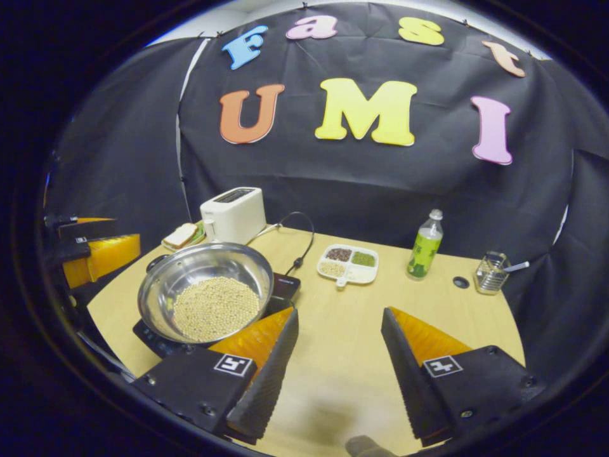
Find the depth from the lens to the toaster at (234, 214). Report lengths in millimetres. Somewhere near 578 millimetres.
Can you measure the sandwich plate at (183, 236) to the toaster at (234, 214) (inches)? They're about 9.2 inches apart.
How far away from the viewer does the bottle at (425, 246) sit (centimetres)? Looks like 41.6 centimetres.
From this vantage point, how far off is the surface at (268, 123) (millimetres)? Maybe 698 millimetres.
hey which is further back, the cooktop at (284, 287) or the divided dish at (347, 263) The divided dish is farther.
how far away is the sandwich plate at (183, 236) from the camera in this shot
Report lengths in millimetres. It's 617 millimetres away.
